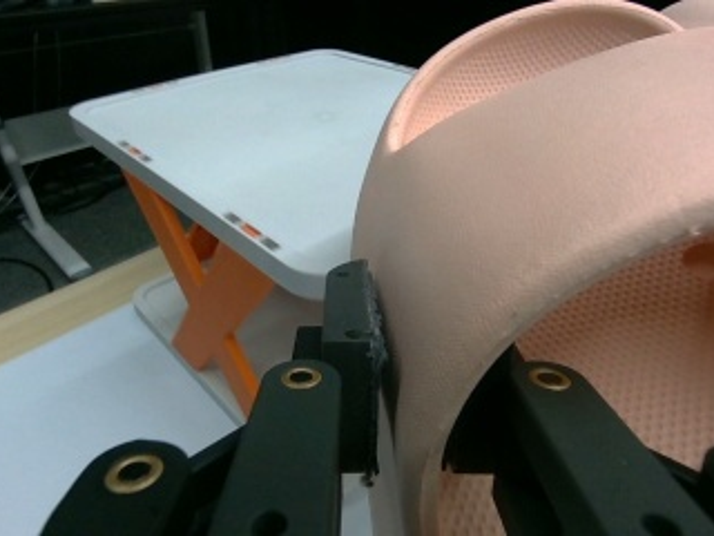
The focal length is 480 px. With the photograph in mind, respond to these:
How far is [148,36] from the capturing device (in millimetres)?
1859

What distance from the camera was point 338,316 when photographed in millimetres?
83

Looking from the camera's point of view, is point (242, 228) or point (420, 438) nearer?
point (420, 438)

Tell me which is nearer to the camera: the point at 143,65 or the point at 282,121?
the point at 282,121

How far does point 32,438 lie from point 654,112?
375 mm

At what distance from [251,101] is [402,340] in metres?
0.287

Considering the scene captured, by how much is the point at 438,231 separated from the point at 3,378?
394 millimetres

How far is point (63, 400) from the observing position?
0.334m

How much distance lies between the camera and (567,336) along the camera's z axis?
0.531 feet

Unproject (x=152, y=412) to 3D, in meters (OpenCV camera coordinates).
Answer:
(-0.141, 0.099, 0.330)

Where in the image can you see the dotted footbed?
(661,369)

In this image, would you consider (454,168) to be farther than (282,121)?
No

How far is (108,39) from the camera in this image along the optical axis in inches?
69.74

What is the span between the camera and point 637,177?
63 mm

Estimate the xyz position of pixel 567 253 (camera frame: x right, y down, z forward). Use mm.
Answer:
(27, -2, 62)

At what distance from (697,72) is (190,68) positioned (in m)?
2.250

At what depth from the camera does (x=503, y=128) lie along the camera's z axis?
8.2cm

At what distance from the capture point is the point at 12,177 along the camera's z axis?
1.537m
